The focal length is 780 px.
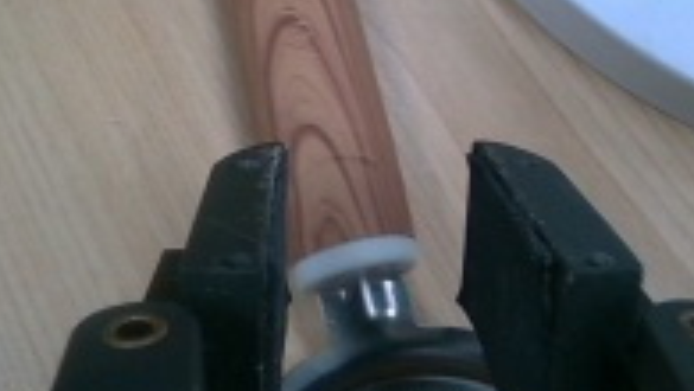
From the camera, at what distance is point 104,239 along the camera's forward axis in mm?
138

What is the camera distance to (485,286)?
0.09 metres

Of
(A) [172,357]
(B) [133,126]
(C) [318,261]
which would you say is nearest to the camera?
(A) [172,357]

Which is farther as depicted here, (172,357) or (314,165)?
(314,165)

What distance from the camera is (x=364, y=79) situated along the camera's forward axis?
0.13m

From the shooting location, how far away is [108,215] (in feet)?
0.46

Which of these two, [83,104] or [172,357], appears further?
[83,104]

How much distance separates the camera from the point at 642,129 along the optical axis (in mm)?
144

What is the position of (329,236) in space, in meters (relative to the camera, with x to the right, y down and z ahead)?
(-0.003, 0.006, 0.118)

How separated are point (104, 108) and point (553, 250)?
0.10 metres

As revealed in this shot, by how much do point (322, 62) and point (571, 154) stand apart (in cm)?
5.0

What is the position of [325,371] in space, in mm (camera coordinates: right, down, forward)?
(-3, 22, 96)

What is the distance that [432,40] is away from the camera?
14.9 centimetres

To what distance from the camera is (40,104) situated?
145 mm

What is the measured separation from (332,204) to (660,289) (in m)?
0.06

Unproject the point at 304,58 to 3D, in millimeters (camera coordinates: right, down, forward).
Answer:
(-7, -22, 127)

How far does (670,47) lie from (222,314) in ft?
0.33

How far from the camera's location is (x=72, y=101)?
145 mm

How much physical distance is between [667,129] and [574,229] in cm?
7.9

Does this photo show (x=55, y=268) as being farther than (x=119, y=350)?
Yes

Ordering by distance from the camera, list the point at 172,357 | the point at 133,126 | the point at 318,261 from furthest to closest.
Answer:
the point at 133,126, the point at 318,261, the point at 172,357

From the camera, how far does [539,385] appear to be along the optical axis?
0.250ft
